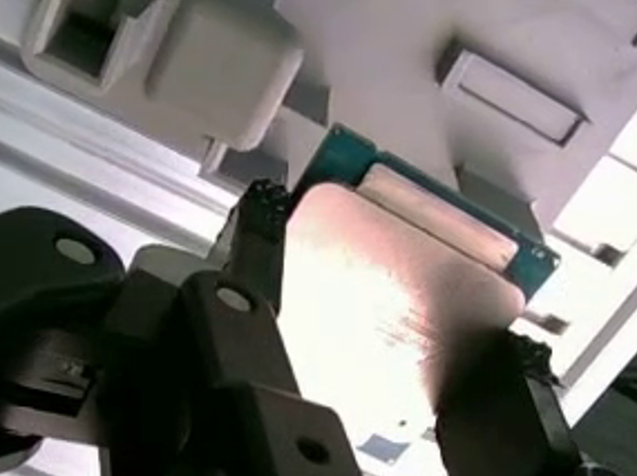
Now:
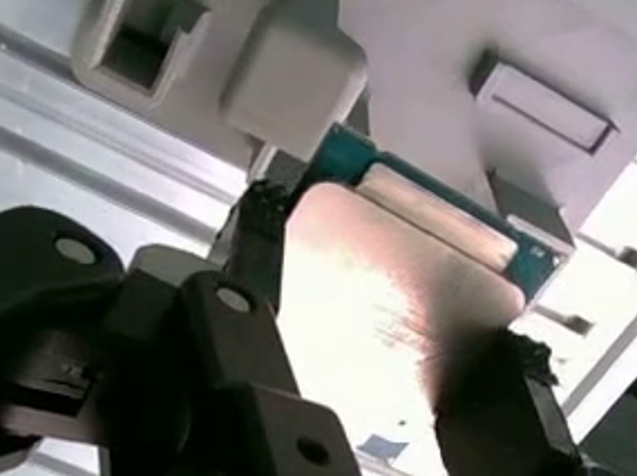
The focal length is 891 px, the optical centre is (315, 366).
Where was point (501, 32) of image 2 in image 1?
[467, 19]
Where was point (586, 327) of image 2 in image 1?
[562, 326]
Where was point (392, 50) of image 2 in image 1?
[353, 38]
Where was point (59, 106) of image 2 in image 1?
[9, 96]
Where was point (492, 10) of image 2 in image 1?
out of view
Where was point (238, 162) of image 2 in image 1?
[194, 154]
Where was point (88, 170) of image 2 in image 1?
[42, 164]
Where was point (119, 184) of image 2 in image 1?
[75, 178]
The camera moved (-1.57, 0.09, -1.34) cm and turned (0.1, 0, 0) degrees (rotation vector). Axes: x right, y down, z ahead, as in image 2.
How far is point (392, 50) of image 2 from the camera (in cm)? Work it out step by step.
Match in image 1: (353, 38)
Lens distortion: small
With the camera's turn undone = (353, 38) rotated by (-0.1, 0, 0) degrees = (353, 40)
Disparity in x = 353 − 392 = -39 px
Pixels from centre = 353 − 315 = 38 px
Depth = (focal length × move right − pixels from centre × move ahead) / disparity = (891 × (-1.57) − 38 × (-1.34)) / (-39) = (-1398.87 − (-50.92)) / (-39) = -1347.95 / (-39) = 34.6 cm
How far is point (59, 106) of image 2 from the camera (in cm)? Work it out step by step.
Match in image 1: (9, 96)
Lens distortion: small
With the camera's turn undone = (9, 96) rotated by (-0.1, 0, 0) degrees = (9, 98)
Disparity in x = 9 − 59 = -50 px
Pixels from centre = 9 − 315 = -306 px
Depth = (focal length × move right − pixels from centre × move ahead) / disparity = (891 × (-1.57) − (-306) × (-1.34)) / (-50) = (-1398.87 − 410.04) / (-50) = -1808.91 / (-50) = 36.2 cm
